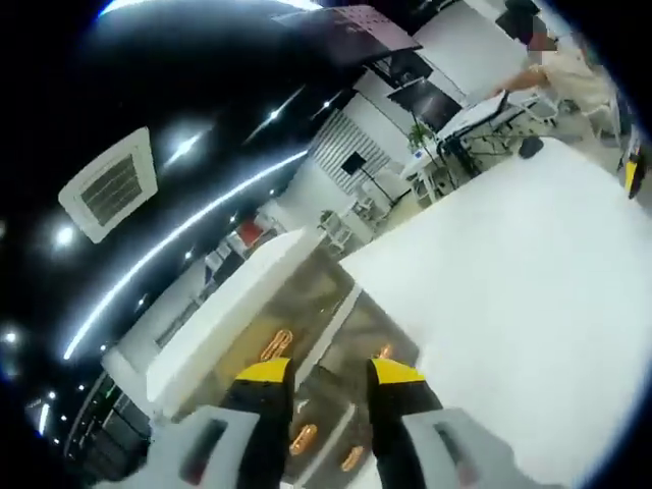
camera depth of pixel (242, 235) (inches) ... 200
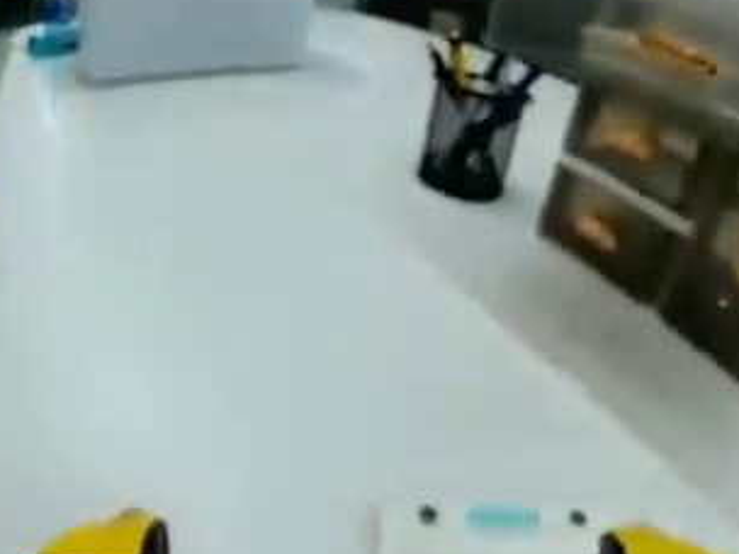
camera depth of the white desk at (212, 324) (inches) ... 10
